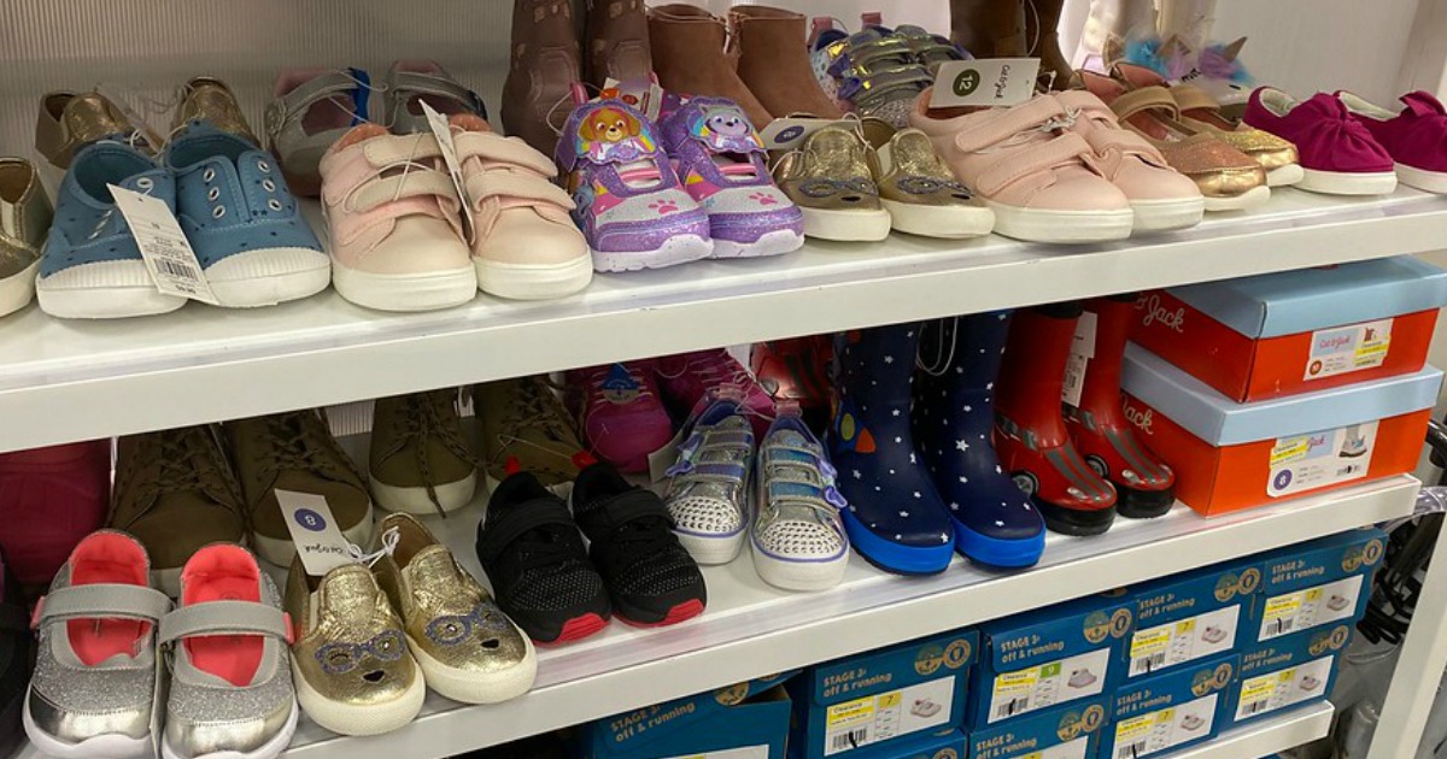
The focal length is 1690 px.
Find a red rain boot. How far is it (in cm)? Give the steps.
Position in the image: (1044, 424)
Endpoints: (1025, 309), (1068, 534)
Apparent span = √((1068 - 1025)² + (534 - 309)²) = 229 px
Actual span ≈ 17.4 cm
Depth = focal length · actual span / apparent span = 1690 · 17.4 / 229 = 128.4 cm
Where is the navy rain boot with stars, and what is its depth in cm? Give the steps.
Position in the image: (884, 454)
Endpoints: (863, 330), (904, 572)
Apparent span = √((904 - 863)² + (572 - 330)²) = 245 px
Actual span ≈ 17.8 cm
Depth = focal length · actual span / apparent span = 1690 · 17.8 / 245 = 122.8 cm
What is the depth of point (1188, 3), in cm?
156.5
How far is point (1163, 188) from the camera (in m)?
1.11
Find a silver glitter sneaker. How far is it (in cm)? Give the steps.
Position in the image: (797, 511)
Endpoints: (786, 406), (806, 588)
Apparent span = √((806 - 786)² + (588 - 406)²) = 183 px
Actual span ≈ 12.7 cm
Depth = focal length · actual span / apparent span = 1690 · 12.7 / 183 = 117.3 cm
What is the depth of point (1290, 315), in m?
1.26
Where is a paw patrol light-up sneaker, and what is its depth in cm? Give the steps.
Position in the image: (628, 190)
Endpoints: (578, 107), (672, 265)
Apparent span = √((672 - 578)² + (265 - 107)²) = 184 px
Actual span ≈ 11.4 cm
Depth = focal length · actual span / apparent span = 1690 · 11.4 / 184 = 104.7 cm
